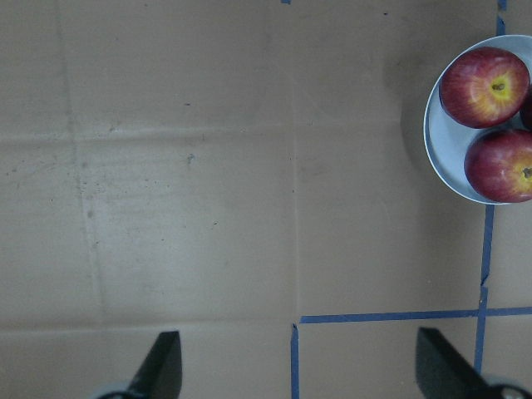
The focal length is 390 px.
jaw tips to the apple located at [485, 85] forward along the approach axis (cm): 22.1
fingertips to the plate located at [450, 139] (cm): 19.2 right; 9.5 up; 28.7 forward
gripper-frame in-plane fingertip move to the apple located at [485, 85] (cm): 19.2 right; 14.2 up
